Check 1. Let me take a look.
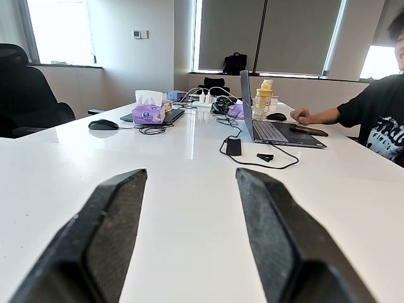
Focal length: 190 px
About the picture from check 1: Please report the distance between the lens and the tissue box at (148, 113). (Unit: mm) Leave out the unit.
754
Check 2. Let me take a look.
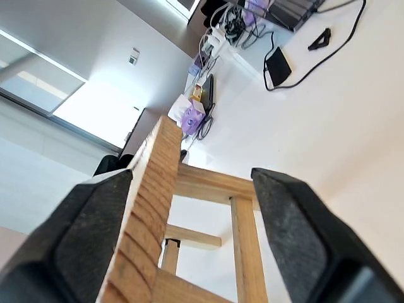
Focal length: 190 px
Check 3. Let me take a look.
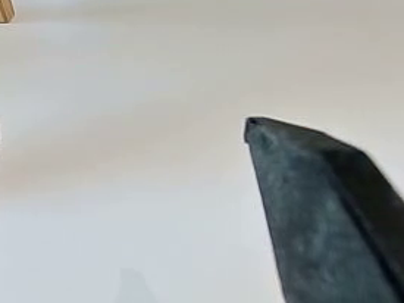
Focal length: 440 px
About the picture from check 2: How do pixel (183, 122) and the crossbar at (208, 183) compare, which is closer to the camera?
crossbar at (208, 183)
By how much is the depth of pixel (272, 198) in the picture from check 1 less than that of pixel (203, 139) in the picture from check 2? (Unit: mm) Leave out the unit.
685
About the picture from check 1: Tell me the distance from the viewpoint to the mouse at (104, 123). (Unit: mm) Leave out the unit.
715
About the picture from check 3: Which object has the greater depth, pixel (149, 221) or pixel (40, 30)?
pixel (40, 30)
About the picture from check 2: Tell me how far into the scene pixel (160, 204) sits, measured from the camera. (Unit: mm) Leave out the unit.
102
